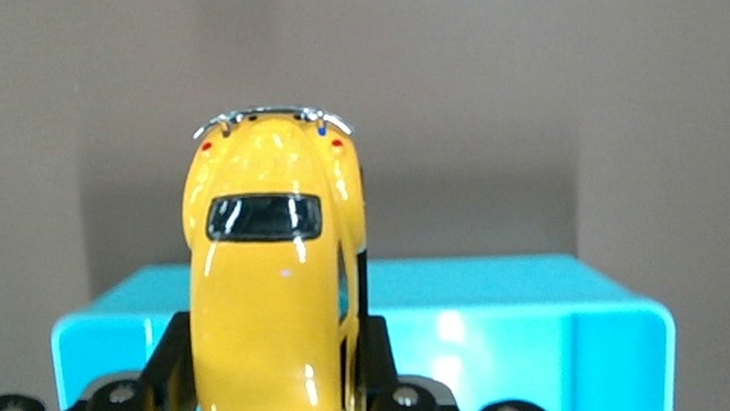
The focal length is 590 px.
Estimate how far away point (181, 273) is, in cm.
38.8
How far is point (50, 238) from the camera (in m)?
0.40
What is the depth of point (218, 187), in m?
0.14
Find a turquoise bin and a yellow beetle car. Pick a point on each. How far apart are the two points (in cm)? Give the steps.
Turquoise bin: pixel (539, 329), depth ≈ 40.1 cm
Yellow beetle car: pixel (272, 197), depth ≈ 13.6 cm
Offset in the image plane ≈ 19.9 cm
Depth offset = 40.1 - 13.6 = 26.5 cm
Total distance = √(offset in the image plane² + depth offset²) = √(19.9² + 26.5²) = 33.1 cm
